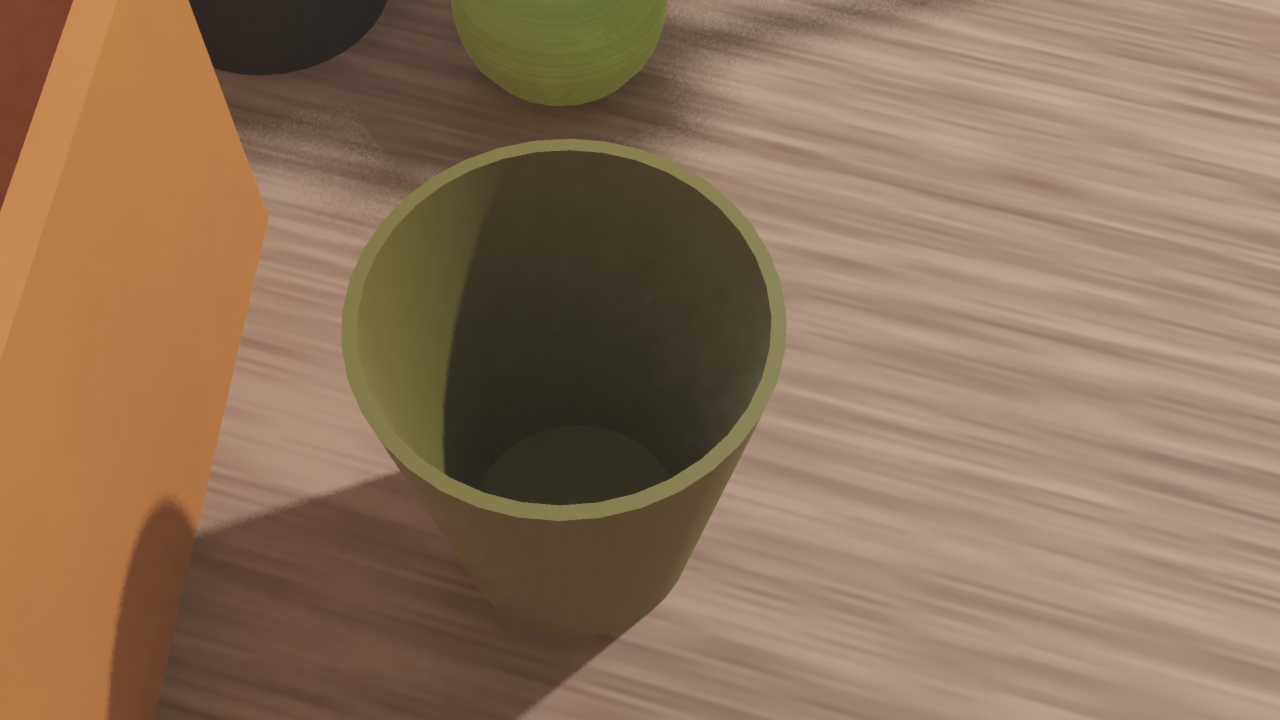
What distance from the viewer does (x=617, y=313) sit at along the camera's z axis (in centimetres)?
33.0

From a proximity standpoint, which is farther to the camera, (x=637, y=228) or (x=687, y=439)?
(x=687, y=439)

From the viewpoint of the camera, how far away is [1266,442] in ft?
1.24

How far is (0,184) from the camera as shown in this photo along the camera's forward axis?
1.261 feet

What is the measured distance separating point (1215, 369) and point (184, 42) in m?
0.29

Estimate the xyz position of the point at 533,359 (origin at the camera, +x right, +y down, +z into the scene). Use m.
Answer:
(-0.026, 0.000, 0.344)

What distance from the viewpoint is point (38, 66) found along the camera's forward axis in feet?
1.11

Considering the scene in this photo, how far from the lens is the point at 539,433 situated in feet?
1.21

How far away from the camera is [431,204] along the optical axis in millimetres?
285

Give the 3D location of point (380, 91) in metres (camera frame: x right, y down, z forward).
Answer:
(-0.081, -0.083, 0.431)

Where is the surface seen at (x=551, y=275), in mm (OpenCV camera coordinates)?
(-20, -20, 321)

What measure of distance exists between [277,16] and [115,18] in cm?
13.0

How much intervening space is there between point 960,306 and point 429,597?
16.9 cm

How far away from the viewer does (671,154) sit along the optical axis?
421 millimetres

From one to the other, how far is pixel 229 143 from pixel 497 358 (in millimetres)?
98

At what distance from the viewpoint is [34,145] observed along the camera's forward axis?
10.59 inches

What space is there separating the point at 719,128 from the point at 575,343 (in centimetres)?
11.5

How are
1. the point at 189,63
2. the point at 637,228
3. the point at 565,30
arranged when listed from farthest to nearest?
the point at 565,30 → the point at 189,63 → the point at 637,228

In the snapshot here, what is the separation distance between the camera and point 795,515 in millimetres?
364

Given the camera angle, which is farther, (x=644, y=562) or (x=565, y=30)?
(x=565, y=30)

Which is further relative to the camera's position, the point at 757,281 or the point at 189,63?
the point at 189,63

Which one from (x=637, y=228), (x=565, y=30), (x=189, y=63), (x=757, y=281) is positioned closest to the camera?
(x=757, y=281)

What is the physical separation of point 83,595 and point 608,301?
0.430ft
